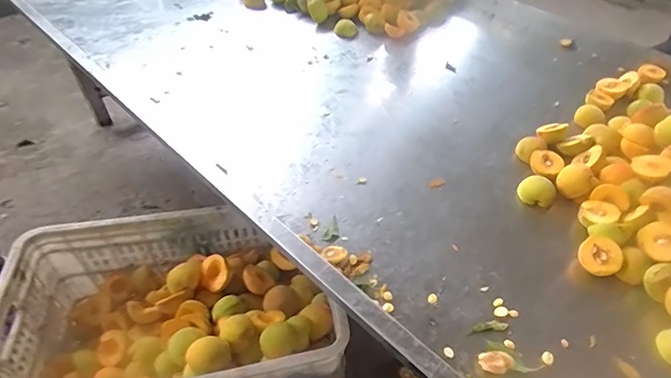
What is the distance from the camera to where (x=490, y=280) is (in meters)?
0.602

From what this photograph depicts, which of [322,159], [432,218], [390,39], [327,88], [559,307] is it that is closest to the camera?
[559,307]

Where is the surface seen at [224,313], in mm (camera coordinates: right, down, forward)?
(-194, 223, 823)

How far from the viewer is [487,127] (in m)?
0.906

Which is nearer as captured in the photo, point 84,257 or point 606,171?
point 606,171

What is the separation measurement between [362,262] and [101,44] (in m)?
0.934

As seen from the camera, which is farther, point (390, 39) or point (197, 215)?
point (390, 39)

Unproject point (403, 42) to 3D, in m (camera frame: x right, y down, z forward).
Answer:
(0.187, -0.393, 1.192)

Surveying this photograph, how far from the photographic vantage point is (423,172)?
790 mm

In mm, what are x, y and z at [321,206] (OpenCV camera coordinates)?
(-19, 29, 745)

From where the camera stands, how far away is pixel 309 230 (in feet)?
2.249

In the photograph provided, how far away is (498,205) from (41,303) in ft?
2.679

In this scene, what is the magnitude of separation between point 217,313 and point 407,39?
0.842 metres

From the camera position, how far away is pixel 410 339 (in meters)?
0.485

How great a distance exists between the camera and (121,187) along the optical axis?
1464 mm

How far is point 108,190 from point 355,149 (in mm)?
938

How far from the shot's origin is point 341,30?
1228 millimetres

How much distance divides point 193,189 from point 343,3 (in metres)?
0.724

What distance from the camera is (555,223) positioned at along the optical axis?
2.283 feet

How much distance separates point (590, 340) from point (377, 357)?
0.509 metres

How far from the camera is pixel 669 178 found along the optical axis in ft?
2.181

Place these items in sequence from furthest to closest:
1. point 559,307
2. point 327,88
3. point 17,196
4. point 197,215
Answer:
point 17,196
point 327,88
point 197,215
point 559,307

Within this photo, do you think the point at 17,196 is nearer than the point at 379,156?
No
